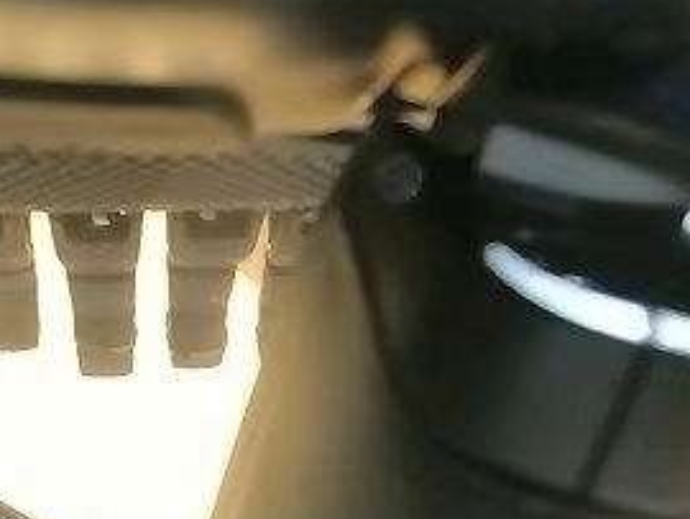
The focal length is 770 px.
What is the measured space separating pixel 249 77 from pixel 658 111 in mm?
26

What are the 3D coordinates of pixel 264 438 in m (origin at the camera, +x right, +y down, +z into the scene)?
(-0.006, 0.014, 0.061)

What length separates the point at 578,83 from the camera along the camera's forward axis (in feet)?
0.186

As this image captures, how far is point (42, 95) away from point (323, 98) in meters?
0.019

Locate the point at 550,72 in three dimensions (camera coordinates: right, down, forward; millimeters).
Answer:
(12, -11, 57)

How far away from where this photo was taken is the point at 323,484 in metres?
0.055

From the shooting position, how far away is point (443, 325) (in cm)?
5.2

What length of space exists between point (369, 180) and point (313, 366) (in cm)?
1.4

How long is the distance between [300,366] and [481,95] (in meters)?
0.022

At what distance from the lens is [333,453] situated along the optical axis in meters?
0.055

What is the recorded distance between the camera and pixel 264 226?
0.099 meters

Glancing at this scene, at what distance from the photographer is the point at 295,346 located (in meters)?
0.059

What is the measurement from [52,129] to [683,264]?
0.043 meters

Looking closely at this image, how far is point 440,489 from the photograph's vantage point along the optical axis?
5.1 cm

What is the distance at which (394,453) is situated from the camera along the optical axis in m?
0.052

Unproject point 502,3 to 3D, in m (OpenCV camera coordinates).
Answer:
(0.009, -0.015, 0.053)

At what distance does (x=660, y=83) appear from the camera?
0.190 feet
